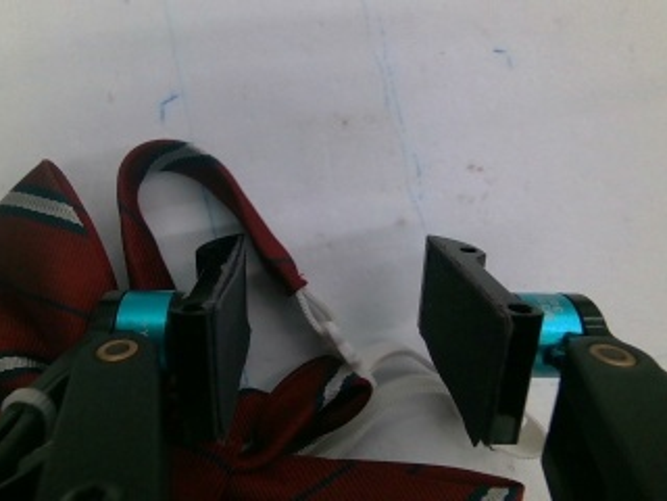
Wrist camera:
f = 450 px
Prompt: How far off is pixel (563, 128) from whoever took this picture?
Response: about 135 millimeters

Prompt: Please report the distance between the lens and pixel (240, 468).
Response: about 80 millimeters

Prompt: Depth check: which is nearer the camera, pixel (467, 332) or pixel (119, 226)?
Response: pixel (467, 332)

